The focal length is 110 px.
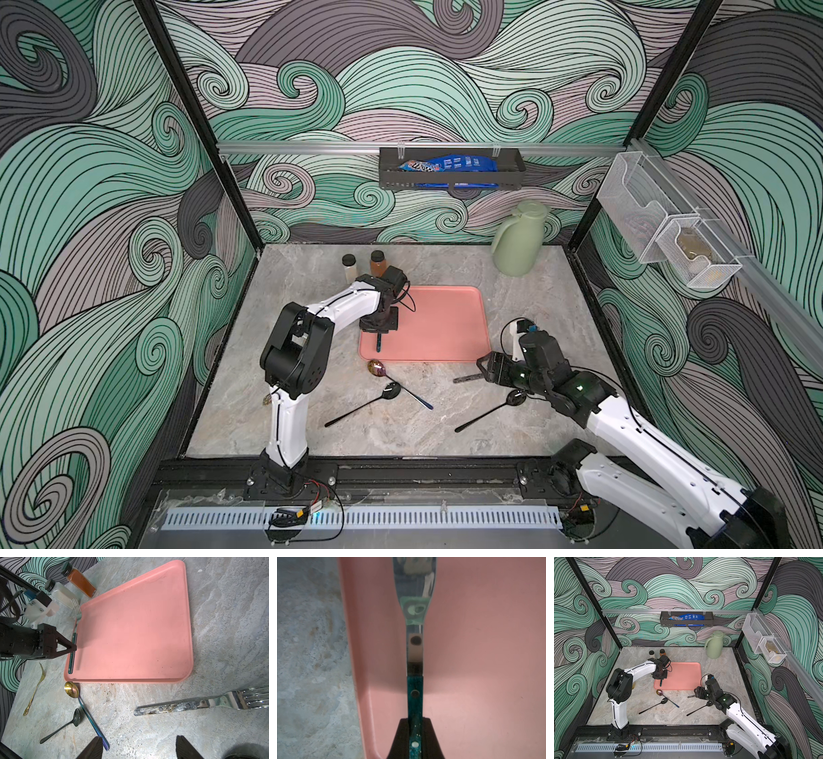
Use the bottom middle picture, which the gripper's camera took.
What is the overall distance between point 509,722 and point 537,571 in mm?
131

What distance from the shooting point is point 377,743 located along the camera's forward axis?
0.139 m

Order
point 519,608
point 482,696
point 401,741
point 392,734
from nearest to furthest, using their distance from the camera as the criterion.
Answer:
point 401,741 → point 519,608 → point 482,696 → point 392,734

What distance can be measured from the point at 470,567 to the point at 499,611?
0.137ft

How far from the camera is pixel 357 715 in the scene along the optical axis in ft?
0.440

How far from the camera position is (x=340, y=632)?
114 millimetres

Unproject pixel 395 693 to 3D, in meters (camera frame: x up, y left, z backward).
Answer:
(-0.036, 0.017, -0.121)

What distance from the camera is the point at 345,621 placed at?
0.111 meters

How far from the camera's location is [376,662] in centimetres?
11.6

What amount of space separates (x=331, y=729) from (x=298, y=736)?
4.9 cm

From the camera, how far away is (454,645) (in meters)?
0.104

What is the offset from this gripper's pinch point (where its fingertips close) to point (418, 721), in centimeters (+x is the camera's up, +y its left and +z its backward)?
(0.9, -0.1, 1.5)

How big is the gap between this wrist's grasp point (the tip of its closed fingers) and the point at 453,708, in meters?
0.048

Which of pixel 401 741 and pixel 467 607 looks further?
pixel 467 607

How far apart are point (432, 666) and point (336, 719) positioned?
13.0 centimetres

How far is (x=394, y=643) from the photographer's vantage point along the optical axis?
0.109 meters

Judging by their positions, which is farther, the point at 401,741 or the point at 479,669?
the point at 479,669

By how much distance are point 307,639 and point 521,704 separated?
8.94 inches

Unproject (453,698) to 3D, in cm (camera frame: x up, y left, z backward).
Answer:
(-3.9, -4.4, -11.6)

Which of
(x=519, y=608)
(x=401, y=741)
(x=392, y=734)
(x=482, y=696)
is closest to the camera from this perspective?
(x=401, y=741)

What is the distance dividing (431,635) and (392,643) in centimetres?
3.8

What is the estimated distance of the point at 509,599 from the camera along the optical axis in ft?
0.299

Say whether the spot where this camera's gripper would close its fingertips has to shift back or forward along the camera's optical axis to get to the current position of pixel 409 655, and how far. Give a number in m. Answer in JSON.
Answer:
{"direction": "back", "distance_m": 0.017}

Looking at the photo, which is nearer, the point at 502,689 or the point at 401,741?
the point at 401,741

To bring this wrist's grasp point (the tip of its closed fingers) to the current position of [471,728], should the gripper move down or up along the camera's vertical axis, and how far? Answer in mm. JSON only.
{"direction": "down", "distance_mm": 22}

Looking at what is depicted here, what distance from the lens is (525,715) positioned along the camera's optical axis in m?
0.112

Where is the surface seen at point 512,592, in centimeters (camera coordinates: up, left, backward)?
(5.1, -8.3, -9.0)
